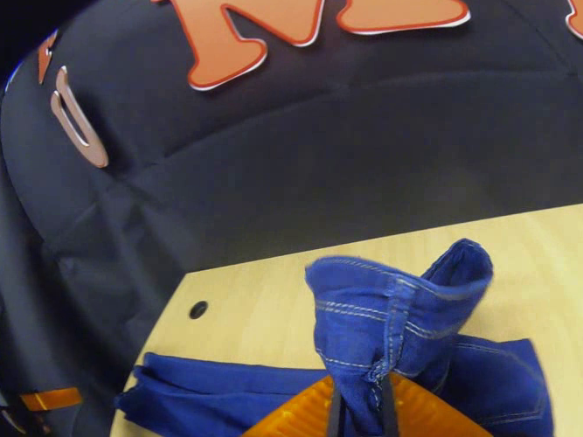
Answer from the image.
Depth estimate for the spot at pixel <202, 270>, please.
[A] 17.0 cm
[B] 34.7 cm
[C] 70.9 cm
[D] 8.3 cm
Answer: C
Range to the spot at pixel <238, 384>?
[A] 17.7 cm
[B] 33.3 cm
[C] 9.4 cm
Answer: B
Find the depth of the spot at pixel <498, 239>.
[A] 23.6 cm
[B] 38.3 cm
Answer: B
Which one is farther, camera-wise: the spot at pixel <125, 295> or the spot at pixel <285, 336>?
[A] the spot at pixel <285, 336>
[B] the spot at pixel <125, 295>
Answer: B
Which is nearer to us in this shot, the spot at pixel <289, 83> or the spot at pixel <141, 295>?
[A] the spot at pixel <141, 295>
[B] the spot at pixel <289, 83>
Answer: B
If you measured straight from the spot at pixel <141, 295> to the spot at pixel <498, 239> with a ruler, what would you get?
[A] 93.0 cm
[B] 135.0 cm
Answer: A
